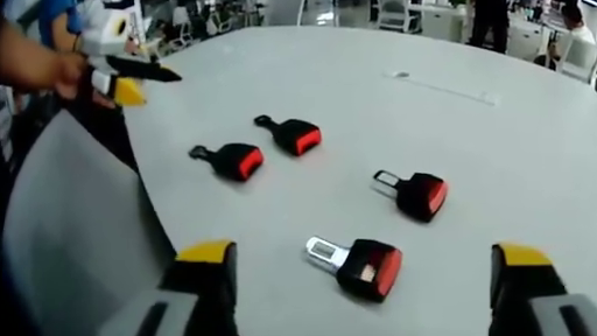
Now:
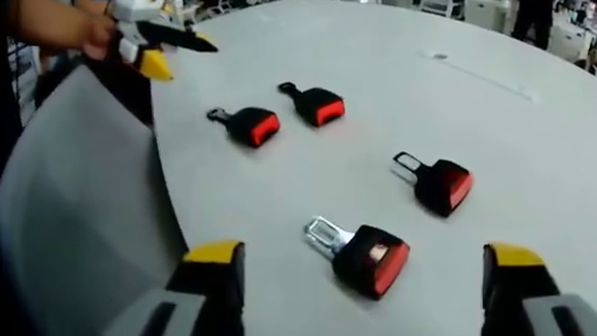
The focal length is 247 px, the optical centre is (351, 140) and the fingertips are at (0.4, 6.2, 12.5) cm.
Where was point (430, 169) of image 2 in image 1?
[408, 183]
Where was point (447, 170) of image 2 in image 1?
[423, 182]
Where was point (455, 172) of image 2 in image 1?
[430, 182]
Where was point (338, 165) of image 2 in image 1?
[323, 189]
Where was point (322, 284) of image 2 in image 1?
[328, 295]
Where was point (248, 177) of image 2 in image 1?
[239, 209]
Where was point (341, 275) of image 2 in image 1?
[344, 286]
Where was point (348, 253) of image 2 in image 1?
[348, 266]
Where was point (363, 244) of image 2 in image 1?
[361, 255]
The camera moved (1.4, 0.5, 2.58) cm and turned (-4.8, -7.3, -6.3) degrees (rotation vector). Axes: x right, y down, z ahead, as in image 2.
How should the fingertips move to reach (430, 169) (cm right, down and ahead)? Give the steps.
In image 1: (408, 183)
Lens distortion: small
With the camera's turn undone = (408, 183) rotated by (4.8, 7.3, 6.3) degrees = (437, 171)
Parallax in x = 437 - 430 = 7 px, too small to triangulate
Depth by eye ≈ 24.6 cm
Right of the camera ≈ 8.2 cm
Down from the camera ≈ 3.0 cm
From the fingertips = (right, down, depth) - fingertips = (8.2, 3.0, 24.6) - (0.4, 6.2, 12.5) = (7.8, -3.2, 12.1) cm
Would the fingertips close on that exact spot? no
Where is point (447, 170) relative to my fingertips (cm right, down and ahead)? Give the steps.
In image 1: (423, 182)
Lens distortion: small
With the camera's turn undone = (423, 182) rotated by (4.8, 7.3, 6.3) degrees = (453, 172)
Parallax in x = 453 - 447 = 6 px, too small to triangulate
Depth by eye ≈ 23.6 cm
Right of the camera ≈ 9.7 cm
Down from the camera ≈ 3.1 cm
From the fingertips = (right, down, depth) - fingertips = (9.7, 3.1, 23.6) - (0.4, 6.2, 12.5) = (9.3, -3.1, 11.1) cm
Would the fingertips close on that exact spot? no
